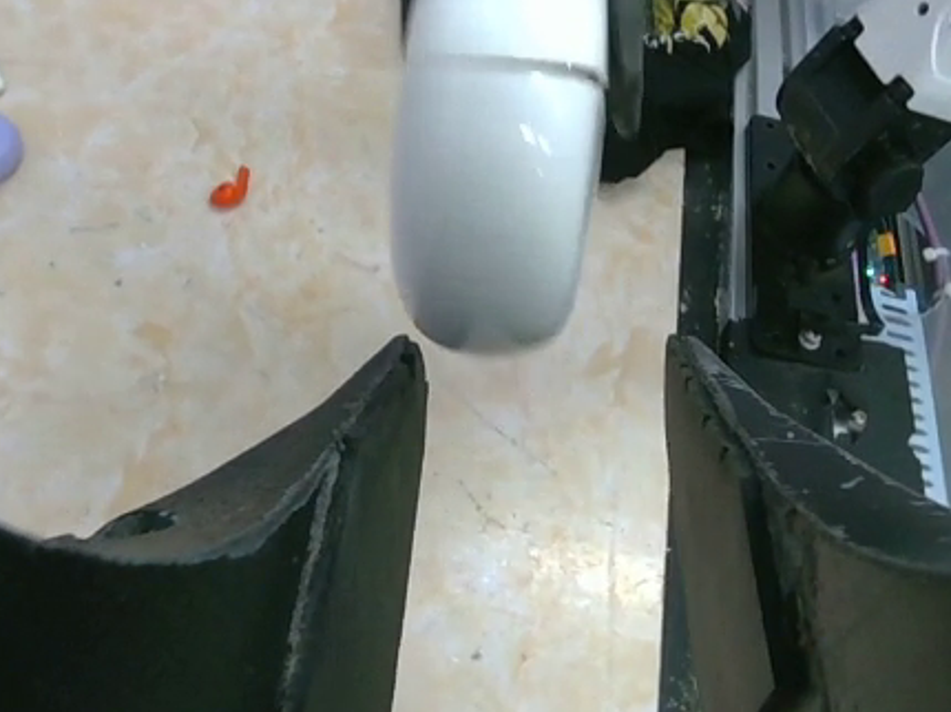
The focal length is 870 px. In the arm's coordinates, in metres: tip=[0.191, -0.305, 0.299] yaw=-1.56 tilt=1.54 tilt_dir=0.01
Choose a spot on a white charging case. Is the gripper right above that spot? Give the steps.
White charging case: at (498, 131)
Spot straight below the gripper: (450, 696)
Gap right in the picture: about -0.015 m, after correcting for the viewing angle (in raw pixels, the point is right of the landing spot)
Gap up in the picture: about -0.021 m, after correcting for the viewing angle (in raw pixels, the point is above the landing spot)
Picture right, in the arm's axes = (cos(yaw), sin(yaw)) = (cos(-1.56), sin(-1.56)) = (0.011, -1.000)
Picture up, in the arm's axes = (-sin(yaw), cos(yaw)) = (1.000, 0.011)
Move = gap right * picture right + gap up * picture up = -0.015 * (0.011, -1.000) + (-0.021) * (1.000, 0.011) = (-0.021, 0.015) m
New position = tip + move = (0.191, -0.305) + (-0.021, 0.015) = (0.170, -0.290) m
Distance to move = sqrt((-0.021)^2 + 0.015^2) = 0.026 m
Lined up (within 0.02 m)? 0.026 >= 0.02, so no
